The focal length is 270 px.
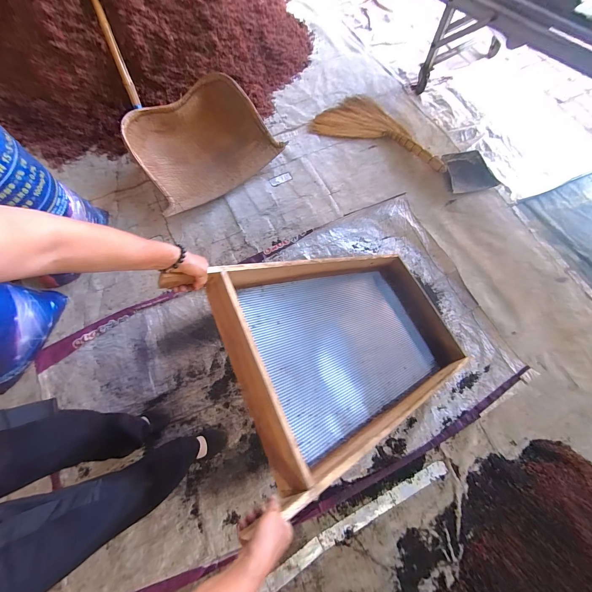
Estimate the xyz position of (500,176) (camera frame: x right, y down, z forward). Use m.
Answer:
(1.022, -0.596, 1.352)

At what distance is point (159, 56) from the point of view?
1.345 meters

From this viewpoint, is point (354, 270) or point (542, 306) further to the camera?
point (542, 306)

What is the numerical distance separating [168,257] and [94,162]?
54.60 inches

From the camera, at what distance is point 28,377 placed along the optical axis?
3.480ft

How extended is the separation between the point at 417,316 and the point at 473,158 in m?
0.889

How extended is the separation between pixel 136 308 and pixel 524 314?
1664 mm

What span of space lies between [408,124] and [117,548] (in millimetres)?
2200

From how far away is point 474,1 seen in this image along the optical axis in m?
1.166

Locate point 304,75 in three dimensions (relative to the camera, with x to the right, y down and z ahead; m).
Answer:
(0.051, -1.311, 1.605)

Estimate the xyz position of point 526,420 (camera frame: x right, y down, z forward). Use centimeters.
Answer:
(87.8, 47.4, 102.9)

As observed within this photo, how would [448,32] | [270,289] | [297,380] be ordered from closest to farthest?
[297,380] < [270,289] < [448,32]

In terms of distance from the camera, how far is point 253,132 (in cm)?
143.6

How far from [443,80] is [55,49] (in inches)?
78.35

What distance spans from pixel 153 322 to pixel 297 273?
2.376ft

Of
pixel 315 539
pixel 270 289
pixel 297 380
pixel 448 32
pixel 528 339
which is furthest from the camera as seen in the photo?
pixel 448 32

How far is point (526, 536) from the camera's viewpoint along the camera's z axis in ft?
2.887

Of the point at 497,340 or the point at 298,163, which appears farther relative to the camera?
the point at 298,163

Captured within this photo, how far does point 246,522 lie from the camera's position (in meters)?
0.451

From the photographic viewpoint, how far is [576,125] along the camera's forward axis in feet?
4.838

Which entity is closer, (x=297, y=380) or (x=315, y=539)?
(x=297, y=380)

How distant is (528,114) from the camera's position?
5.012ft

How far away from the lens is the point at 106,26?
4.114ft
